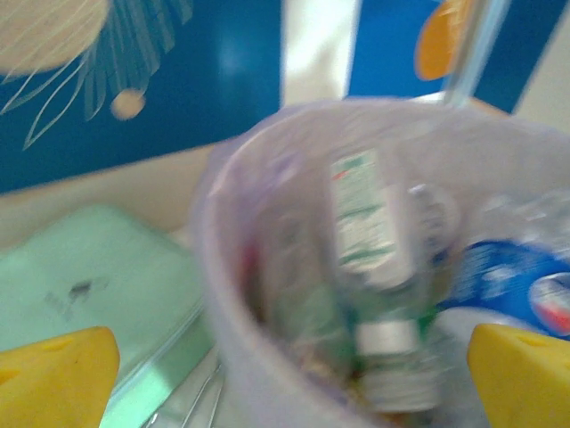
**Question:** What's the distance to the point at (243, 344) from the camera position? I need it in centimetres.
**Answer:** 13.1 centimetres

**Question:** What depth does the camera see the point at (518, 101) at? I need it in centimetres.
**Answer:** 63.0 centimetres

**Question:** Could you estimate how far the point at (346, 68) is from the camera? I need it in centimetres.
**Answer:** 57.8 centimetres

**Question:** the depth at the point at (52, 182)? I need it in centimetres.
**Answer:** 46.5 centimetres

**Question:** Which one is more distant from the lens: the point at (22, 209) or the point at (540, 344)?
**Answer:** the point at (22, 209)

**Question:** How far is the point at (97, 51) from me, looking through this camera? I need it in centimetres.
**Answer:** 39.9 centimetres

